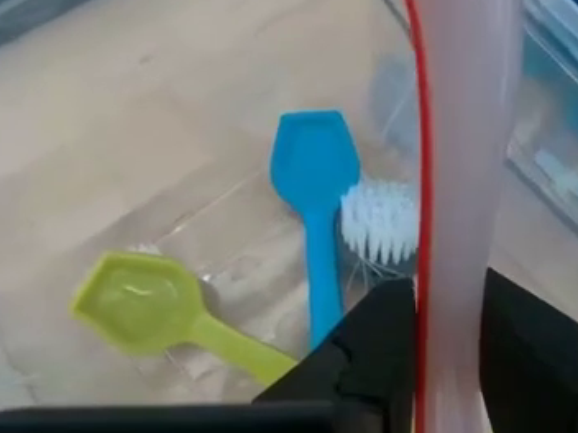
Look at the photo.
what depth is the point at (503, 109) at
Reply in plain English. It's about 7.1 cm away.
Camera-to-point at (550, 255) range? Reply in plain English. Depth: 24.5 cm.
distance camera the point at (455, 76)
Reply in plain English. 7.0 cm.
Next, the distance between the point at (184, 145) and the point at (373, 345). Reply in plain English. The distance is about 21.8 cm.
